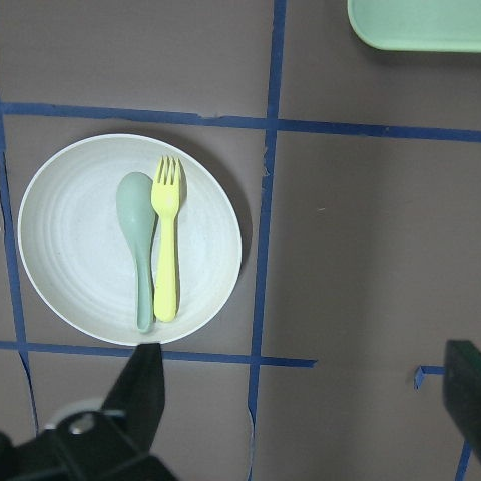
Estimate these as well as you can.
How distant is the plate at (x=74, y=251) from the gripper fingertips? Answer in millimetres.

339

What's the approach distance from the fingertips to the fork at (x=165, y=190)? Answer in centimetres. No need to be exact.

25

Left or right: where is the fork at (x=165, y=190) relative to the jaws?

left

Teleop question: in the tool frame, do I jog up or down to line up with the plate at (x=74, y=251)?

down

